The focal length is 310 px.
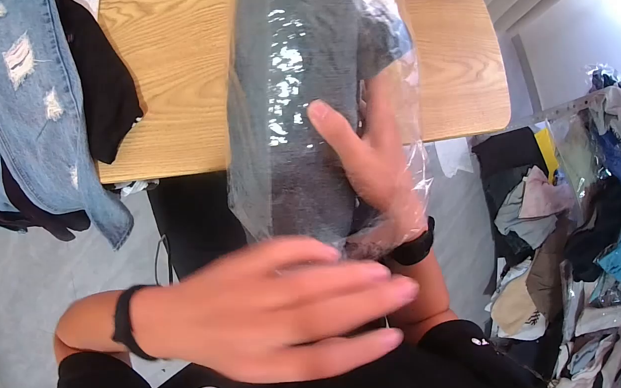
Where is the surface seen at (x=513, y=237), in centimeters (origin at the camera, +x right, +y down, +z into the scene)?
(80.8, 19.9, 100.4)

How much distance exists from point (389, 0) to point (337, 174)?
0.14 meters

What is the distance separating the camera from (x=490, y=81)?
405 mm

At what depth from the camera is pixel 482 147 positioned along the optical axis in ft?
3.46

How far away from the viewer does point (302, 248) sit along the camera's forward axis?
0.548 ft

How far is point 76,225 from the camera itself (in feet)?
1.51

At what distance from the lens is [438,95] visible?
39.8cm

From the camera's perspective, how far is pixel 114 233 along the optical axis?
47.2 centimetres

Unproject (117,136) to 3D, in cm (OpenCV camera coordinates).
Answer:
(-25.9, -7.2, 34.7)

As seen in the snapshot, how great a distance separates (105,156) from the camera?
0.35 meters

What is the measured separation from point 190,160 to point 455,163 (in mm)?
1110

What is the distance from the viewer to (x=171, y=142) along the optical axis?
372mm

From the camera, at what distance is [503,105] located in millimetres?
408

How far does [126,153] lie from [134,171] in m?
0.03

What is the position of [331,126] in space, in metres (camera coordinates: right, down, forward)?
(0.016, -0.050, 0.224)
